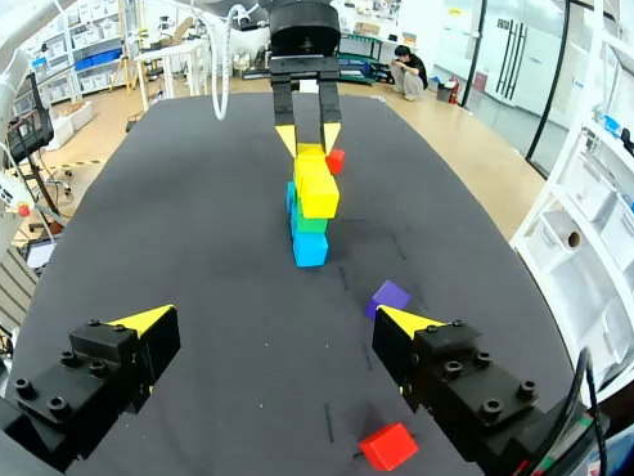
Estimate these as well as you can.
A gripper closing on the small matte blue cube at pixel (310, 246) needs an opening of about 35 millimetres.
